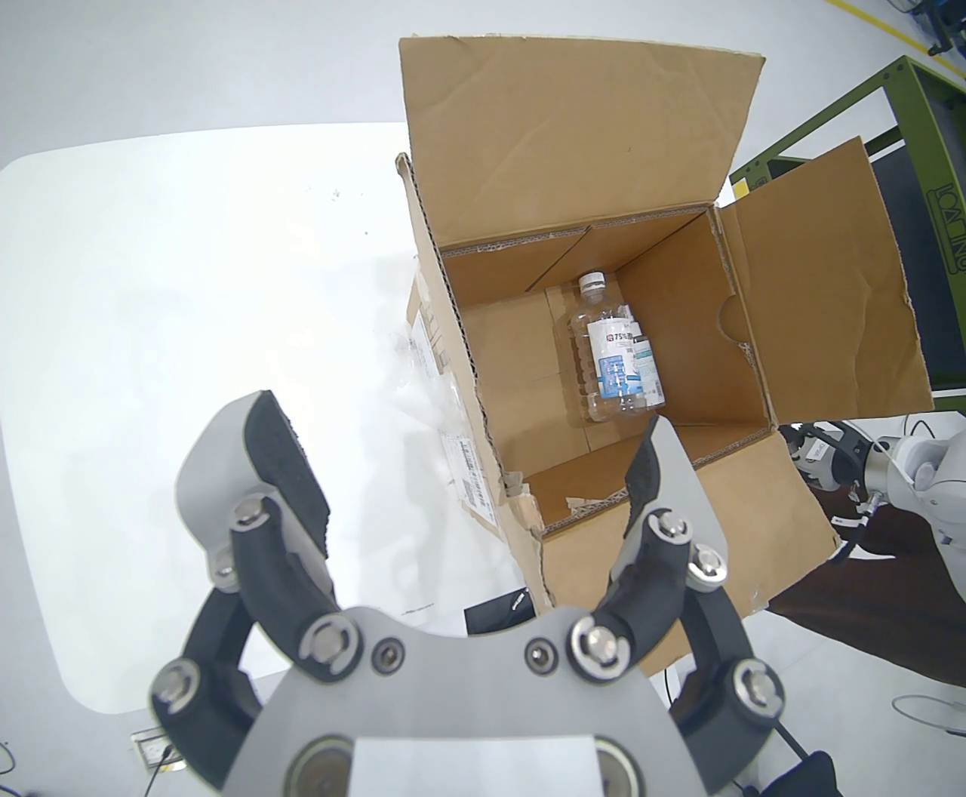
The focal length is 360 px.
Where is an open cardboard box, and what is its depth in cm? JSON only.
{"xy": [573, 151], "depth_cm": 26.0}
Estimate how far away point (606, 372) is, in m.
0.418
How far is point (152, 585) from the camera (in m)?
0.338
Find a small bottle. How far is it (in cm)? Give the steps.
Location: (646, 368)
Opposite edges: (634, 322), (656, 405)
Apparent size = √((656 − 634)² + (405 − 322)²) = 86 px
Actual size ≈ 11.0 cm
Distance = focal length × actual size / apparent size = 360 × 11.0 / 86 = 46.0 cm
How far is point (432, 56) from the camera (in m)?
0.196
